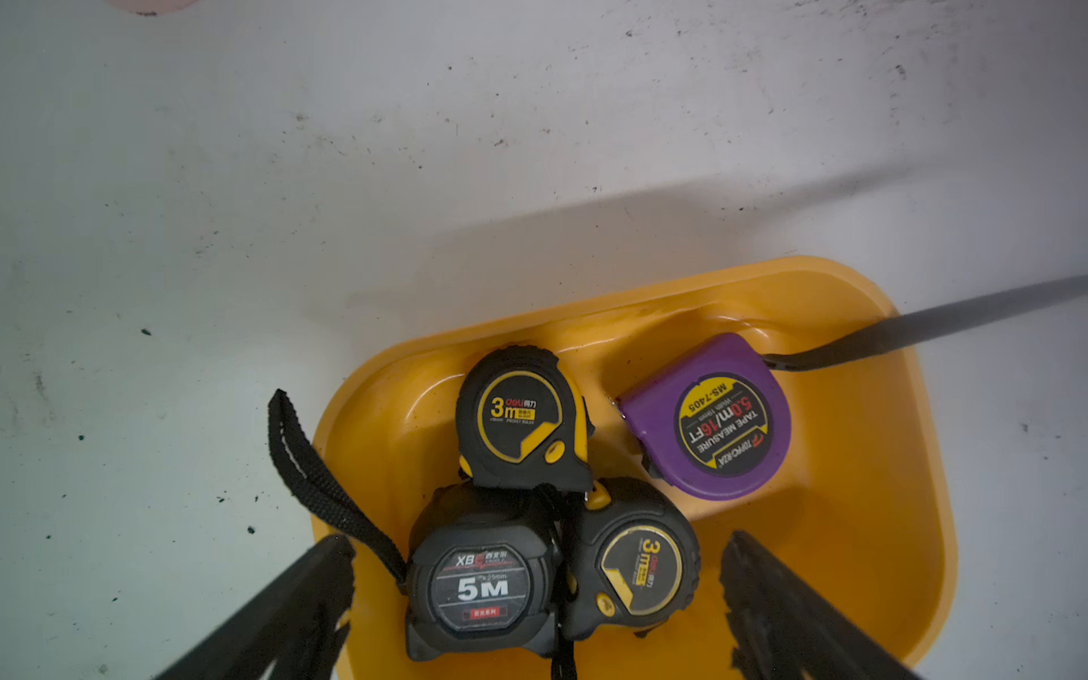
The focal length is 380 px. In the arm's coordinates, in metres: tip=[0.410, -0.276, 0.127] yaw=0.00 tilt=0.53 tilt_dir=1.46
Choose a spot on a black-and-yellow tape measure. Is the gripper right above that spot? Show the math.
Black-and-yellow tape measure: at (523, 421)
Spot straight below the gripper: (527, 469)
Offset right in the picture ≈ -0.002 m
Offset up in the picture ≈ 0.019 m
Picture right, in the arm's axes = (cos(yaw), sin(yaw)) = (cos(0.00), sin(0.00)) = (1.000, 0.000)
Picture up, in the arm's axes = (-sin(yaw), cos(yaw)) = (0.000, 1.000)
Move = offset right × picture right + offset up × picture up = -0.002 × (1.000, 0.000) + 0.019 × (0.000, 1.000) = (-0.002, 0.019) m
New position = tip + move = (0.410, -0.276) + (-0.002, 0.019) = (0.408, -0.257) m
Distance to move = √((-0.002)² + 0.019²) = 0.019 m
Lined up (within 0.02 m)? 0.019 < 0.02, so yes
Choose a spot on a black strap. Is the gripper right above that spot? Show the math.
Black strap: at (893, 334)
Spot straight below the gripper: (527, 469)
Offset right in the picture ≈ 0.144 m
Offset up in the picture ≈ 0.053 m
Picture right, in the arm's axes = (cos(yaw), sin(yaw)) = (cos(0.00), sin(0.00)) = (1.000, 0.000)
Picture up, in the arm's axes = (-sin(yaw), cos(yaw)) = (0.000, 1.000)
Move = offset right × picture right + offset up × picture up = 0.144 × (1.000, 0.000) + 0.053 × (0.000, 1.000) = (0.144, 0.053) m
New position = tip + move = (0.410, -0.276) + (0.144, 0.053) = (0.554, -0.223) m
Distance to move = √(0.144² + 0.053²) = 0.153 m
Lined up (within 0.02 m)? 0.153 ≥ 0.02, so no
